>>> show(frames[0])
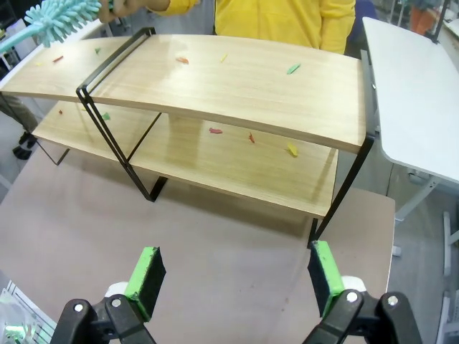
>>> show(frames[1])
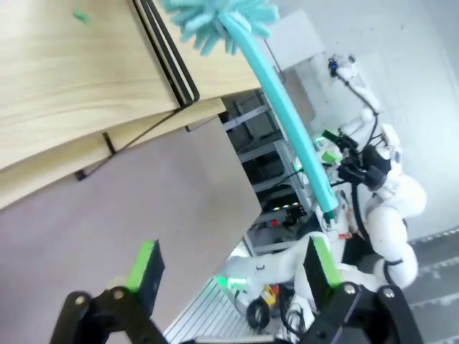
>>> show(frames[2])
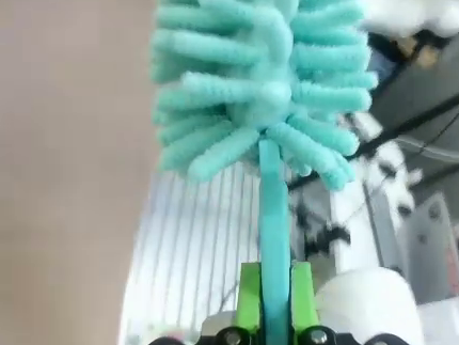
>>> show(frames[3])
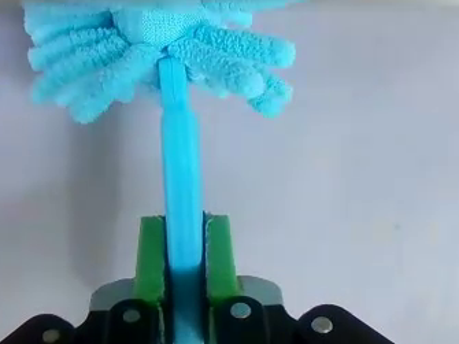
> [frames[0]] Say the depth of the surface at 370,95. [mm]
302 millimeters
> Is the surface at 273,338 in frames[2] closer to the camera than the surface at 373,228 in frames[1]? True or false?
true
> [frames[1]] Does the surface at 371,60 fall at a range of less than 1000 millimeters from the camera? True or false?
false
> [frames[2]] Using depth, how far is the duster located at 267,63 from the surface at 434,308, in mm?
734 millimeters
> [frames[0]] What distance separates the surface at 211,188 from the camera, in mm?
472 millimeters
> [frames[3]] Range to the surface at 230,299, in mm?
112 millimeters
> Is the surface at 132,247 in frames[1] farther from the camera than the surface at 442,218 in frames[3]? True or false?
true
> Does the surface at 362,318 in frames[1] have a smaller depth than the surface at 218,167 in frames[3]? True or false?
true
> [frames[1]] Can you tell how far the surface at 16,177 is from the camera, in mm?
269 millimeters
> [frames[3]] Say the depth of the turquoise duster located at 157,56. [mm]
125 millimeters
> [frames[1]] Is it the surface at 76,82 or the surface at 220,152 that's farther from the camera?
the surface at 220,152
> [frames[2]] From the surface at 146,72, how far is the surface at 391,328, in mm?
520 millimeters
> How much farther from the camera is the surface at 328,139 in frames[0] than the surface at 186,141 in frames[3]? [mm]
156 millimeters
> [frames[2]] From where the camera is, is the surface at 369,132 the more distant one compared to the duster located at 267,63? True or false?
true
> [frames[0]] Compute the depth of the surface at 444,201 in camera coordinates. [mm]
1314 millimeters
